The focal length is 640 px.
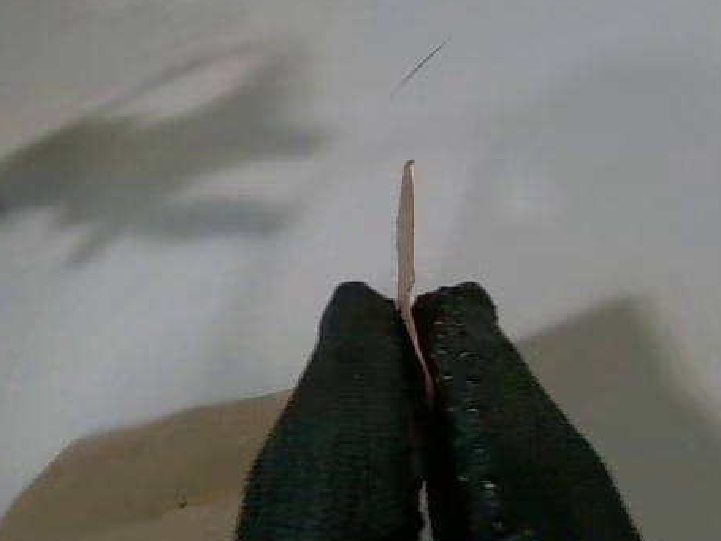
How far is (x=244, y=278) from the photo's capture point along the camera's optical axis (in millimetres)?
200

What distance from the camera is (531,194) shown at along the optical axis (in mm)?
172

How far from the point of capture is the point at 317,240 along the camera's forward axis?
0.647 ft

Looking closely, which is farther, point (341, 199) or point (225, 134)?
point (225, 134)

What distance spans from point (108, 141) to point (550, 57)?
8.25 inches

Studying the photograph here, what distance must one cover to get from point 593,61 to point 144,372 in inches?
6.50

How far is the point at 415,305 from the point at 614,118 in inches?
4.46

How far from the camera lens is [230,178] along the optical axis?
24.2cm

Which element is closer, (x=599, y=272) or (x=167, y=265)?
(x=599, y=272)

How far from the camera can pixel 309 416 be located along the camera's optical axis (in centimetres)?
6.8

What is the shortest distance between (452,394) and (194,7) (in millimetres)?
375

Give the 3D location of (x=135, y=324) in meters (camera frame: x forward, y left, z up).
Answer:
(0.207, 0.072, -0.017)

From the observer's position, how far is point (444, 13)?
10.00 inches

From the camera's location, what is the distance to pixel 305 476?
61 mm

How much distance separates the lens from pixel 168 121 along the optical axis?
29.6cm

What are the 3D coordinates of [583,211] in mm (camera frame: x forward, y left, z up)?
(160, -56, 15)
